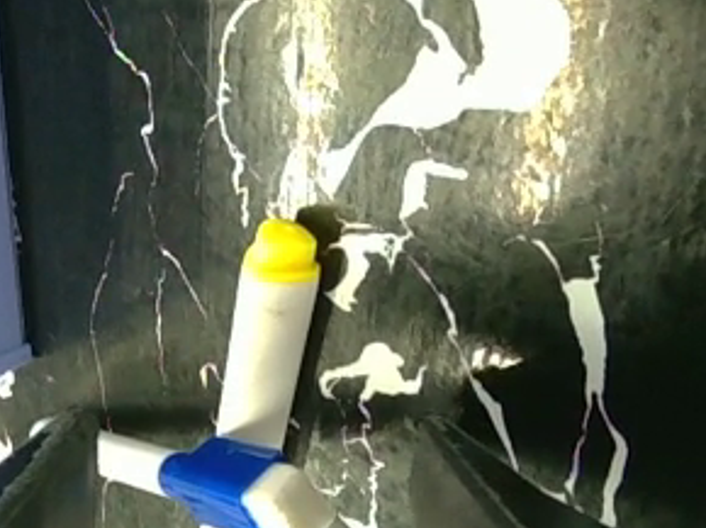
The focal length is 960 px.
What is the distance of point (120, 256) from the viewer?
198 mm

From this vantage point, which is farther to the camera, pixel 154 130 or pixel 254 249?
pixel 154 130

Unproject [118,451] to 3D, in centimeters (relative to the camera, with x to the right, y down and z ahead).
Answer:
(-4.9, 3.9, 19.4)

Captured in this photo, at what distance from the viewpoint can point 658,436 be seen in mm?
131

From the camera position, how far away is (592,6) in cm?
12.1

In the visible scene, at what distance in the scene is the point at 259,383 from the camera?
16.6 centimetres

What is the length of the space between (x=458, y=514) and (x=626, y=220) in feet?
0.14

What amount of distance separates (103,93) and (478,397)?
9.5 centimetres

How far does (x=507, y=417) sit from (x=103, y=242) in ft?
0.32

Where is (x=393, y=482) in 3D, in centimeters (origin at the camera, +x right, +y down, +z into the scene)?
(0.7, 3.8, 16.5)

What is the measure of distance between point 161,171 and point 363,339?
0.174ft

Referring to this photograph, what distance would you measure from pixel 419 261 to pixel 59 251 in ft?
0.33

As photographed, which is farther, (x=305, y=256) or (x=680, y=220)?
(x=305, y=256)

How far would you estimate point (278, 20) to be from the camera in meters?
0.15

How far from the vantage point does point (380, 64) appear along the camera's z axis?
143mm

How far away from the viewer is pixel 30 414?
24.2cm

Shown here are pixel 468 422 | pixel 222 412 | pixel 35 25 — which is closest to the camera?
pixel 468 422

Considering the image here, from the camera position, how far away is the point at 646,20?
0.386 ft

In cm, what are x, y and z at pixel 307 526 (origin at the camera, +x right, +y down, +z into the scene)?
(-0.7, 4.2, 14.9)

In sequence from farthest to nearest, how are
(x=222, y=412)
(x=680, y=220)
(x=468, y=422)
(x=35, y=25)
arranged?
(x=35, y=25)
(x=222, y=412)
(x=468, y=422)
(x=680, y=220)

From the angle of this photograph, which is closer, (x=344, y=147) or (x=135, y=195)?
(x=344, y=147)

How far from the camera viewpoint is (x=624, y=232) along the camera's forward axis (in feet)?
0.41
